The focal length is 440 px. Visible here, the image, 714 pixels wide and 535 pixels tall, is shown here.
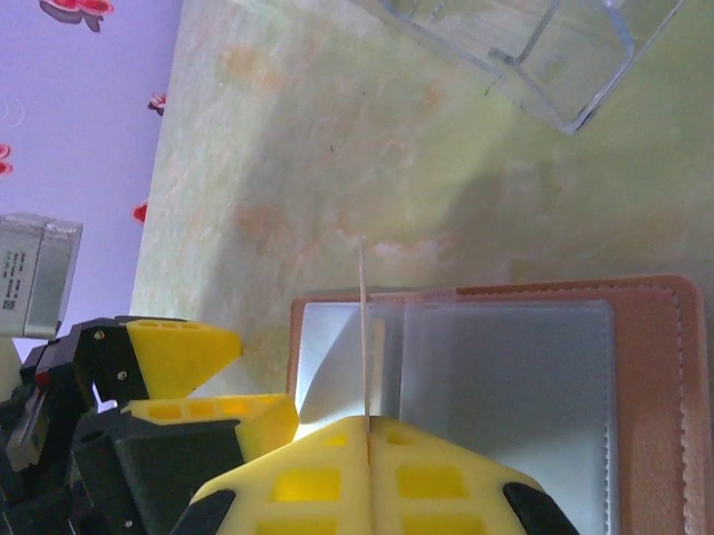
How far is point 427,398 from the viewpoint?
0.134 m

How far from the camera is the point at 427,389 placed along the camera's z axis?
135 millimetres

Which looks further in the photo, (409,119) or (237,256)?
(237,256)

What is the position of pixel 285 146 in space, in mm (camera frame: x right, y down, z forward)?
(-45, -72, 258)

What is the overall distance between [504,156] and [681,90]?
0.045 meters

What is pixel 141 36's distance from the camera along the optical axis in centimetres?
66.0

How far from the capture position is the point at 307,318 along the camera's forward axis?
0.663 feet

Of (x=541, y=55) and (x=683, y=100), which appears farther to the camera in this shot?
(x=541, y=55)

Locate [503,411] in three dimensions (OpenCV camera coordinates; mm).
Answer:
(38, 38, 114)

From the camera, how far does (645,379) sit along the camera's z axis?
0.294 ft

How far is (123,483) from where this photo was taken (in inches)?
5.16

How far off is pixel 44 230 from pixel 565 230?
0.169 meters

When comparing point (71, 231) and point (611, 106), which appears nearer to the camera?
point (611, 106)

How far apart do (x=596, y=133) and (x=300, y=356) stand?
14.8 centimetres

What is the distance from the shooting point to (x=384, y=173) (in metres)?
0.176

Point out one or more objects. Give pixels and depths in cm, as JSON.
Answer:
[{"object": "open card holder", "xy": [647, 401], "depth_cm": 8.9}]

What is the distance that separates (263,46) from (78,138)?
45.5 cm

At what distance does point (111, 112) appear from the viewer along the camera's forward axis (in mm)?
643
